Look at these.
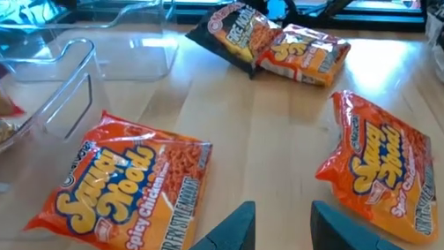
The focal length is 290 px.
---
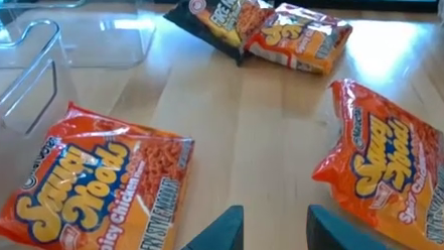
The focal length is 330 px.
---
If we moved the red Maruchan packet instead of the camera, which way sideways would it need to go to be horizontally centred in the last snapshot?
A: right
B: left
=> B
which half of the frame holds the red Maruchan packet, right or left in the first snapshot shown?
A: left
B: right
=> B
